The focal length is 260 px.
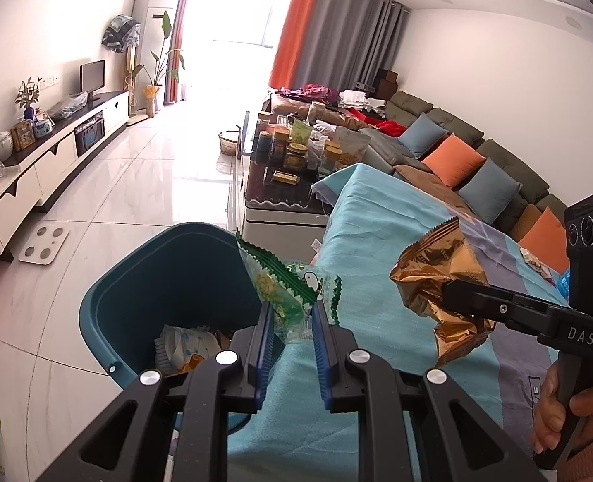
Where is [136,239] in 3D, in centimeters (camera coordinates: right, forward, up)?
(-76.2, 102.8, 0.8)

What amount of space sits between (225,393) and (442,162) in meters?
1.947

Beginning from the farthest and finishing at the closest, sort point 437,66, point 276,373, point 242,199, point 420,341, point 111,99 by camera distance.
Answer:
point 437,66 > point 111,99 > point 242,199 > point 420,341 > point 276,373

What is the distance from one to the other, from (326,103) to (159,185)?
181.8 centimetres

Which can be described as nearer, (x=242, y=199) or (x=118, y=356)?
(x=118, y=356)

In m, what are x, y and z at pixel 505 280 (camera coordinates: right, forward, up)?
(0.301, 0.268, -0.056)

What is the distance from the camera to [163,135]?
1.932m

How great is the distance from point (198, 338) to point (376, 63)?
368.8 cm

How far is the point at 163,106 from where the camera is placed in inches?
100.20

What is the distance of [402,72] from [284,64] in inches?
60.49

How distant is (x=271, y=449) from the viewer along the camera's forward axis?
0.303 ft

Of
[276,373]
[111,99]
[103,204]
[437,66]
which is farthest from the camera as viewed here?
[437,66]

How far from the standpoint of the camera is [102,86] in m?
1.519

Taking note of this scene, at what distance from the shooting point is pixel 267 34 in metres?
3.038

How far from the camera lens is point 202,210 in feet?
4.306

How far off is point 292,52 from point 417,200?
126.30 inches

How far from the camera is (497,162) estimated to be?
50.63 inches

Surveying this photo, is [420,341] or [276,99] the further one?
[276,99]

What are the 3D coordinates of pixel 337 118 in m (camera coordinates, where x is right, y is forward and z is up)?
(0.367, 2.036, 1.085)

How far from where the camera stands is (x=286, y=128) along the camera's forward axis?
44.67 inches

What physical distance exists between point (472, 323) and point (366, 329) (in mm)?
76

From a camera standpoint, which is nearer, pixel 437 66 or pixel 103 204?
pixel 103 204

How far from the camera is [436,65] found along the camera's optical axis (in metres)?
1.946
